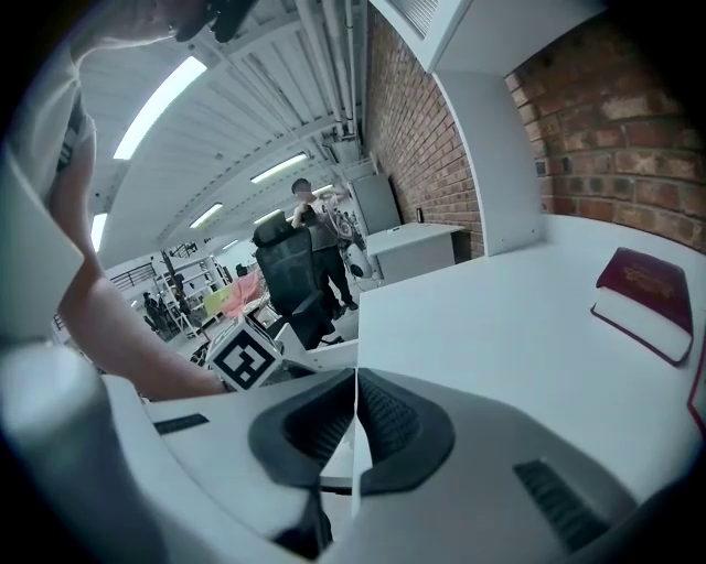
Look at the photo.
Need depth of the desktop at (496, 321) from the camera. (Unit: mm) Around 194 mm.
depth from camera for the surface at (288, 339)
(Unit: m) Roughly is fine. Around 0.45 m.
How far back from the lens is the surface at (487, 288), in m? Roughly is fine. Around 0.27 m.
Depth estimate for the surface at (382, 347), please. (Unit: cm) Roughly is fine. Around 24 cm.
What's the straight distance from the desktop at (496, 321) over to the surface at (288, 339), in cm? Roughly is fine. Around 48 cm.
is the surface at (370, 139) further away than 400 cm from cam No.
